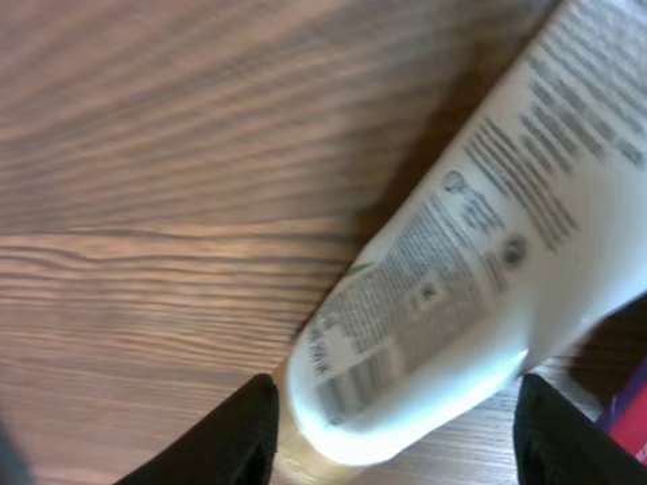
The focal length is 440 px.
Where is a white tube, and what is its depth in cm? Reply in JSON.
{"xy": [628, 156], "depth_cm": 8.4}
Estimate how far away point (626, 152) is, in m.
0.084
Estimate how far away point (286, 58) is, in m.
0.132
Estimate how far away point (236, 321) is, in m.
0.185
